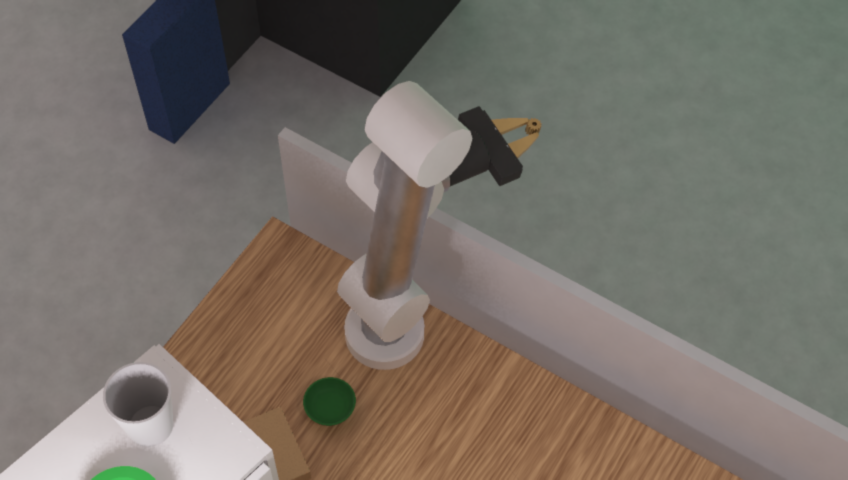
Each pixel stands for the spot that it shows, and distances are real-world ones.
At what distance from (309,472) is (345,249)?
472 mm

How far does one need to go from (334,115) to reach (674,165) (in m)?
0.90

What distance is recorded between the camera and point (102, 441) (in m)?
1.61

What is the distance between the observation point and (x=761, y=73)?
3.54 meters

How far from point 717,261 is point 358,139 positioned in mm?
970

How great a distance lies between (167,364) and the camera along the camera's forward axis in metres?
1.67

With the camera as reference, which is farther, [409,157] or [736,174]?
[736,174]

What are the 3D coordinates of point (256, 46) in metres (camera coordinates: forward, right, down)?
(3.579, -0.460, -0.531)

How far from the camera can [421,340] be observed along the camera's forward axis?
80.92 inches

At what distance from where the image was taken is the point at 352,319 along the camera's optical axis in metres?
2.06

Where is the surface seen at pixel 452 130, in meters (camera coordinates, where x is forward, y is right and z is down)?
(1.657, 0.036, -0.139)

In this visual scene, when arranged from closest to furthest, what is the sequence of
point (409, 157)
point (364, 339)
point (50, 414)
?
1. point (409, 157)
2. point (364, 339)
3. point (50, 414)

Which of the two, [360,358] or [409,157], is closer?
[409,157]

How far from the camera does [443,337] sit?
6.853 feet

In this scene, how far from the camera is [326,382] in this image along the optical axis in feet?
6.66

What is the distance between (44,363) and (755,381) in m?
1.81

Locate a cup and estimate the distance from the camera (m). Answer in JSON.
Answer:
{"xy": [140, 401], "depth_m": 1.623}

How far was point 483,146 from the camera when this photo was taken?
1.88 metres
